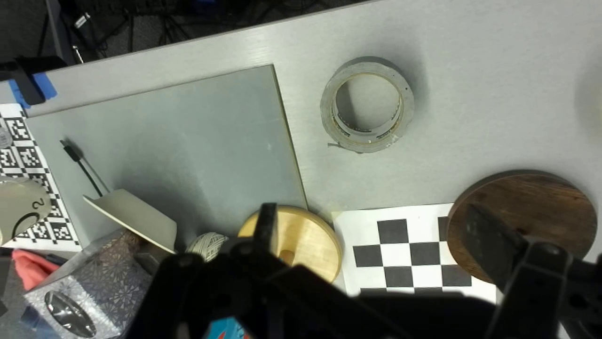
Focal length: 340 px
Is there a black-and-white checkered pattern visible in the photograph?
Yes, a black-and-white checkered pattern is visible.
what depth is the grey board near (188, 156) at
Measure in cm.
Maybe 49.9 centimetres.
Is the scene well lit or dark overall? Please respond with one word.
Lit
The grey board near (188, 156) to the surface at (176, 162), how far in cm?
That's roughly 2.4 centimetres.
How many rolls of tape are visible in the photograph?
One roll
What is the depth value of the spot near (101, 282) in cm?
Looks like 48.3 centimetres.
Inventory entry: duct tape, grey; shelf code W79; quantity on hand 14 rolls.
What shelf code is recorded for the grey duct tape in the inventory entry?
Shelf code W79
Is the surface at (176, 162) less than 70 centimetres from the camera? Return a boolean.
true
